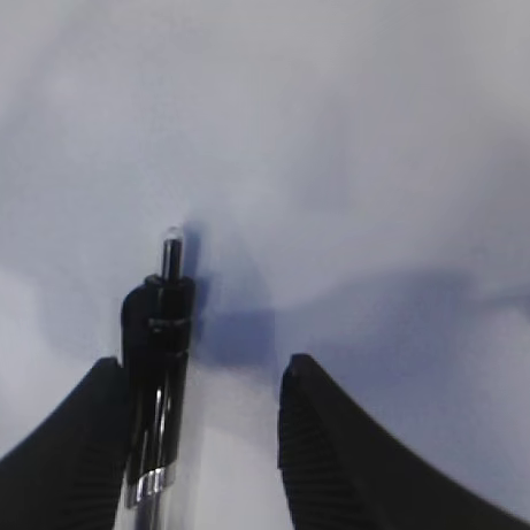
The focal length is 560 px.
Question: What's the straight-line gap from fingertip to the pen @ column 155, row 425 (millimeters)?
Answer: I estimate 17 millimeters.

